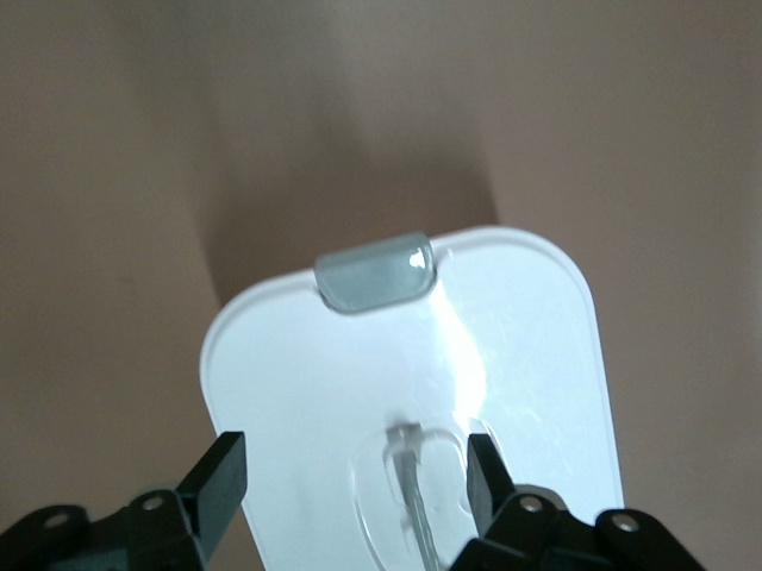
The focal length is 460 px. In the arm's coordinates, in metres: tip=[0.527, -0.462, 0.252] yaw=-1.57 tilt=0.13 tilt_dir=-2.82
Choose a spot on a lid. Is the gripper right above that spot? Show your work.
Lid: at (355, 391)
Spot straight below the gripper: (359, 362)
Offset right in the image ~ -0.003 m
Offset up in the image ~ -0.019 m
Image right, in the arm's axes = (cos(yaw), sin(yaw)) = (cos(-1.57), sin(-1.57)) = (0.001, -1.000)
Image up, in the arm's axes = (-sin(yaw), cos(yaw)) = (1.000, 0.001)
Move = offset right * image right + offset up * image up = -0.003 * (0.001, -1.000) + (-0.019) * (1.000, 0.001) = (-0.019, 0.003) m
Target = tip + move = (0.527, -0.462) + (-0.019, 0.003) = (0.508, -0.459) m
Distance to move = sqrt((-0.019)**2 + 0.003**2) = 0.019 m
Lined up (within 0.02 m)? 0.019 < 0.02, so yes
